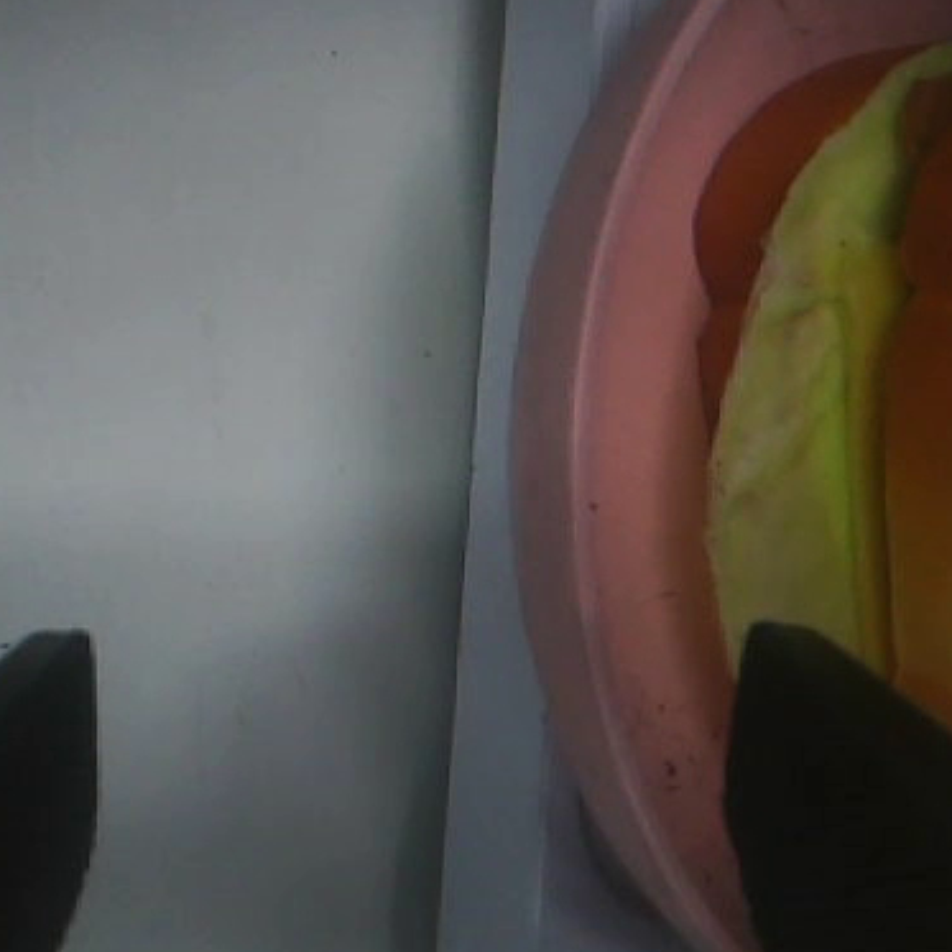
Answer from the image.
L/R of the sandwich located at (925,389) w.r.t. gripper ... right
gripper approach offset of the sandwich located at (925,389) ... 9.5 cm
